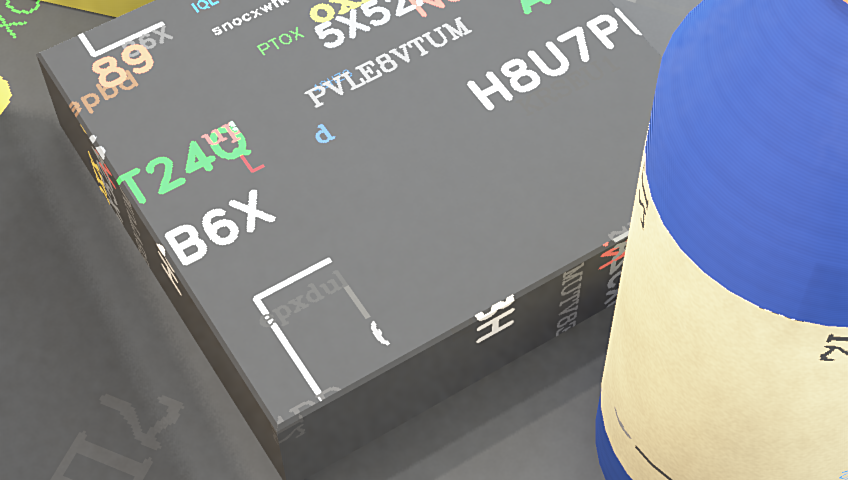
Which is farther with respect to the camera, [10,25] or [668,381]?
[10,25]

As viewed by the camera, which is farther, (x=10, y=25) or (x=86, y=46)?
(x=10, y=25)

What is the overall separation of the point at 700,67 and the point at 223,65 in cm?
14.3

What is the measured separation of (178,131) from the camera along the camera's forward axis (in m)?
0.316

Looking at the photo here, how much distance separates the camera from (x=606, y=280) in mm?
312

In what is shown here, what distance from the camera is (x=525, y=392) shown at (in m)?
0.312

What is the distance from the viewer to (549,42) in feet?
1.077

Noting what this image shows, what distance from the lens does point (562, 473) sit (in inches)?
11.91

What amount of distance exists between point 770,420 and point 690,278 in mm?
32

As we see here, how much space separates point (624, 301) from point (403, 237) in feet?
0.194

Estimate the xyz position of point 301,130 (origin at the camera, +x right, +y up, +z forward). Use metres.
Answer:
(-0.025, 0.022, 0.316)

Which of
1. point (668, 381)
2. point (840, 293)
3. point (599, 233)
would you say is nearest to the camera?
point (840, 293)

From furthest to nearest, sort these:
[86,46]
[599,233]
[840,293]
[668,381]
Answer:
[86,46] > [599,233] > [668,381] > [840,293]

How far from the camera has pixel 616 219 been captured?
30.3 centimetres

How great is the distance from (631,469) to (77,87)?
13.9 centimetres

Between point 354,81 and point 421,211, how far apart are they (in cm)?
3.6

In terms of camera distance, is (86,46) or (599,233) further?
(86,46)

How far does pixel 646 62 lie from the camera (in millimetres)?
325

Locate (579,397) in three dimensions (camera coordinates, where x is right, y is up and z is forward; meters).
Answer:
(0.031, -0.032, 0.312)

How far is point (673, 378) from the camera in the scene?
0.810ft

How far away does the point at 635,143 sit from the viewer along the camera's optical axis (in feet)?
1.028

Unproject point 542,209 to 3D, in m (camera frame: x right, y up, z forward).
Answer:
(0.023, 0.006, 0.305)
